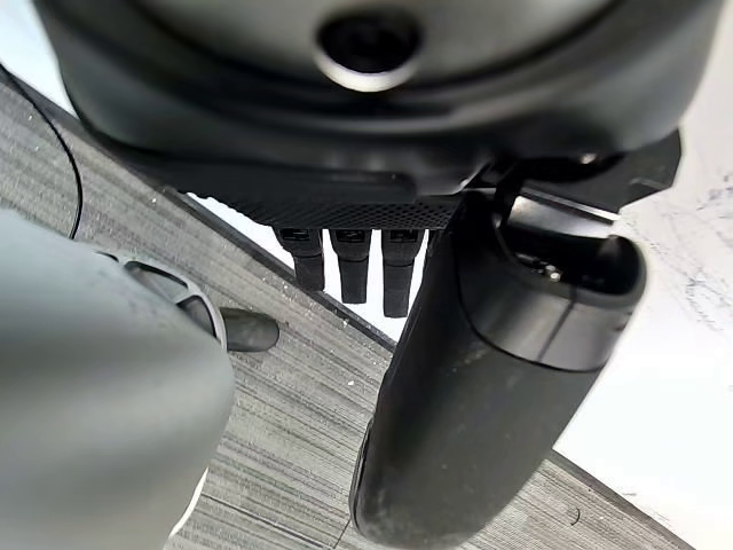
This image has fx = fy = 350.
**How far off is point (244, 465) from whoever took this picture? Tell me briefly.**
In this image, the depth of point (244, 465) is roughly 55.2 cm.

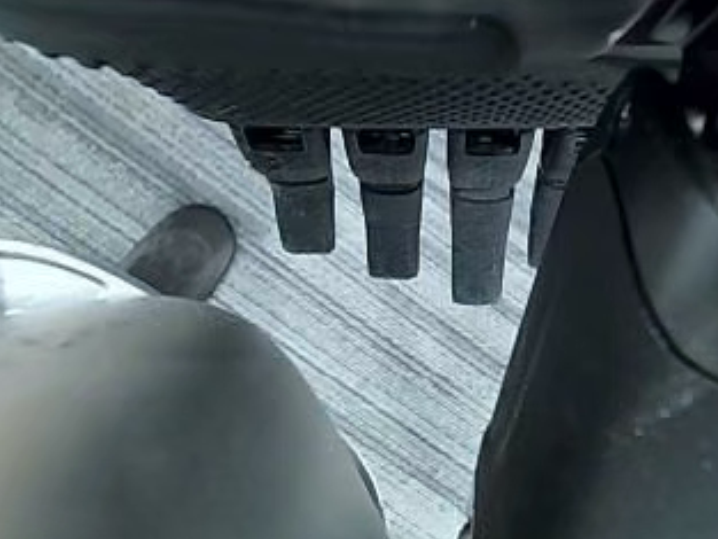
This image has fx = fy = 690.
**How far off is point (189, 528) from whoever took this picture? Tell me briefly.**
In this image, the depth of point (189, 528) is roughly 9.1 cm.

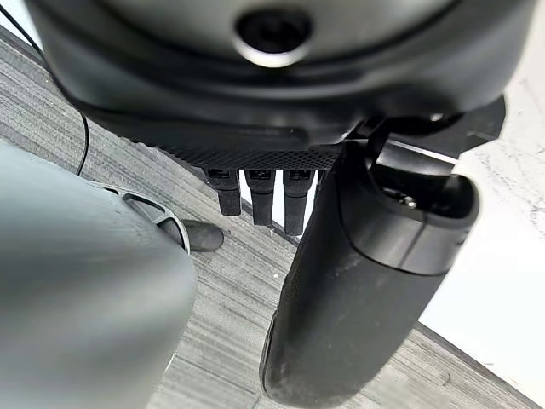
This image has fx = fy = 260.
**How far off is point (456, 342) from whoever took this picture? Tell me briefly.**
In this image, the depth of point (456, 342) is roughly 67.3 cm.

